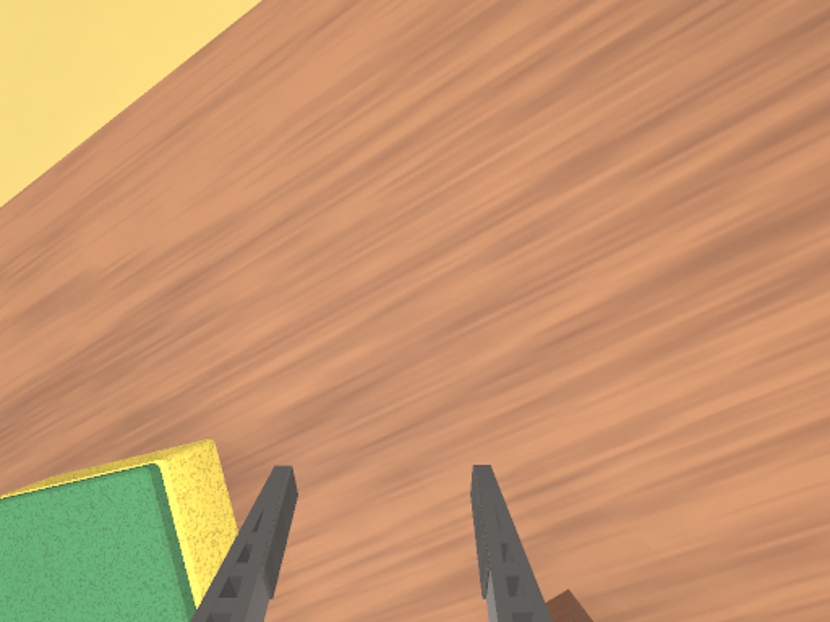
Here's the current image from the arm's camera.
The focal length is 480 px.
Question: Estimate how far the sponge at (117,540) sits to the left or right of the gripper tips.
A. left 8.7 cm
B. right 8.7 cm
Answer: A

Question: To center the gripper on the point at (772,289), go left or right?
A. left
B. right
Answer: B

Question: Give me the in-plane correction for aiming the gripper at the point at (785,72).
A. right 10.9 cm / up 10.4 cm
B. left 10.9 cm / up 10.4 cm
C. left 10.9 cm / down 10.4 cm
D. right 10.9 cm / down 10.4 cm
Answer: A

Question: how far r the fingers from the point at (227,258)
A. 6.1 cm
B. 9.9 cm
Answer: B

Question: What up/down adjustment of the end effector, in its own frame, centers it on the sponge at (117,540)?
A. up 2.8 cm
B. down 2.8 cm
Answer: B

